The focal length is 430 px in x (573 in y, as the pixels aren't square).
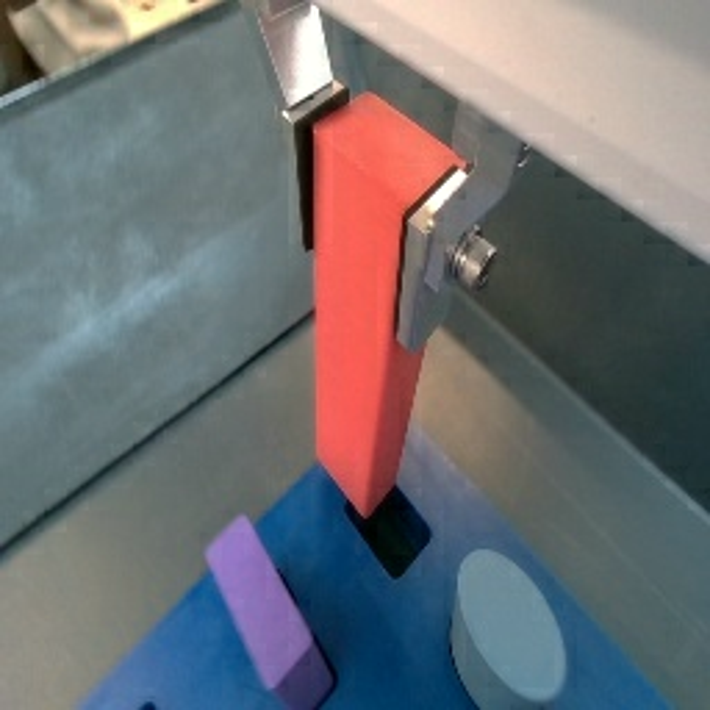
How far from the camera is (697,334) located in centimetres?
24.2

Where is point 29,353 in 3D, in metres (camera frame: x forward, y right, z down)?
(0.314, -0.233, -0.001)

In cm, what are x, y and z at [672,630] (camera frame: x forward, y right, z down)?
(23.4, 17.7, 11.3)

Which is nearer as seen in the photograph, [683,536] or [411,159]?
[411,159]

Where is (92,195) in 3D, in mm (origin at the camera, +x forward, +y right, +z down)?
(333, -198, -93)

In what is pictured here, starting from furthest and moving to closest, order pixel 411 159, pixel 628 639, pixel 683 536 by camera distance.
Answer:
1. pixel 683 536
2. pixel 628 639
3. pixel 411 159

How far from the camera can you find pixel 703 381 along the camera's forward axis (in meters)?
0.246

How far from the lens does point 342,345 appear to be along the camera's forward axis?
0.167 m

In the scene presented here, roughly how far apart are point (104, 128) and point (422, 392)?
0.966 ft

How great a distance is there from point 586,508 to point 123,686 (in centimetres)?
27.2

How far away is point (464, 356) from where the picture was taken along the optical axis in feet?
1.132

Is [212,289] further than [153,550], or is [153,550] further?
[212,289]

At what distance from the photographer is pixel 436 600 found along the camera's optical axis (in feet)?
0.689

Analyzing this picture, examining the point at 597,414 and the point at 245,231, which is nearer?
the point at 597,414

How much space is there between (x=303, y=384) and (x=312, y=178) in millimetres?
222

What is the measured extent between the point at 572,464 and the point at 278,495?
201 millimetres

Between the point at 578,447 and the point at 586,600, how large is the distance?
78 millimetres

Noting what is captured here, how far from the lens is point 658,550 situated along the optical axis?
0.255 m

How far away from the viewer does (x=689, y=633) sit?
0.764ft

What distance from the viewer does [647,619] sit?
238 millimetres

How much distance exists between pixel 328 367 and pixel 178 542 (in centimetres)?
18.1

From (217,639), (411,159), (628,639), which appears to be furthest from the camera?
(628,639)

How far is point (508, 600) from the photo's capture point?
0.159 m
